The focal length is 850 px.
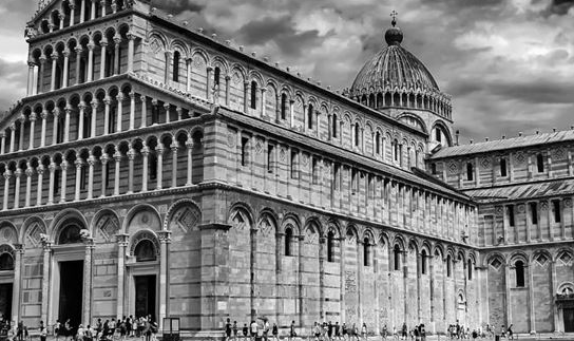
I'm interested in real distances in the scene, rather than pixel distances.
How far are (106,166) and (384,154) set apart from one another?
32.6 m

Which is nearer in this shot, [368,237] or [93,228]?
[93,228]

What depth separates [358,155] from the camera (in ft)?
225

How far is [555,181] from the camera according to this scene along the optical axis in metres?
78.5

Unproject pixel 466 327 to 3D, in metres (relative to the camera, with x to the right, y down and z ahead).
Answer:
(15.64, 13.67, 73.15)

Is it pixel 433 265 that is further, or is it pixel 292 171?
pixel 433 265

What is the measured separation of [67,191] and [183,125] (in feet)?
33.8

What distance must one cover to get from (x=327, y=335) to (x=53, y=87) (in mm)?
24193

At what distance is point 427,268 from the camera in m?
69.2

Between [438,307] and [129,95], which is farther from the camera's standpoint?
[438,307]

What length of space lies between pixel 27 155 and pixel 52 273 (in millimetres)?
8416

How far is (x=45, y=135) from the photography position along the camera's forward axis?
2221 inches

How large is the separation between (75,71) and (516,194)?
42.2 meters

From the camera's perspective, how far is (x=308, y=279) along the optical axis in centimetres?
5387

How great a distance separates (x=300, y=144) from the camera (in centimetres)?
5428

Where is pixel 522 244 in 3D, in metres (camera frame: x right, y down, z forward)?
(21.24, 6.67, 75.38)

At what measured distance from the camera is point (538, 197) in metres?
75.3

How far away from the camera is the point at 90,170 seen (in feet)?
174

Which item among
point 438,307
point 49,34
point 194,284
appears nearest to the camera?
point 194,284

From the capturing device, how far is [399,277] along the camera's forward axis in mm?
64487

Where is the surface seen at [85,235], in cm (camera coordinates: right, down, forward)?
(-1203, 391, 5148)

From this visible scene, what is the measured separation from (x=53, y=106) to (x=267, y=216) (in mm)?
16631

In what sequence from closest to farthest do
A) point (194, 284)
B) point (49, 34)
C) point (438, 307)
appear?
point (194, 284) < point (49, 34) < point (438, 307)
